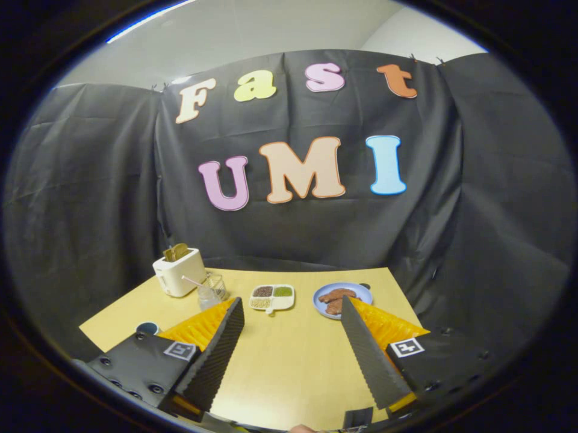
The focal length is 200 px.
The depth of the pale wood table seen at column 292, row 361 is 35 cm.
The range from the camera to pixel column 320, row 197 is 86 cm.
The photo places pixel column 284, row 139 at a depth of 82 cm.
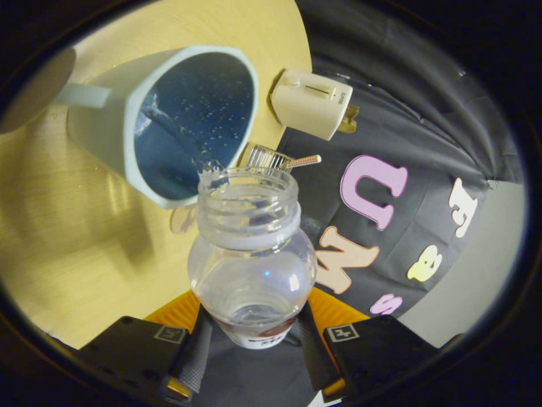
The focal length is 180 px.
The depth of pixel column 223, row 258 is 8 cm.
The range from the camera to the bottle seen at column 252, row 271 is 8 cm.
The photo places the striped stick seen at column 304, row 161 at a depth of 30 cm.
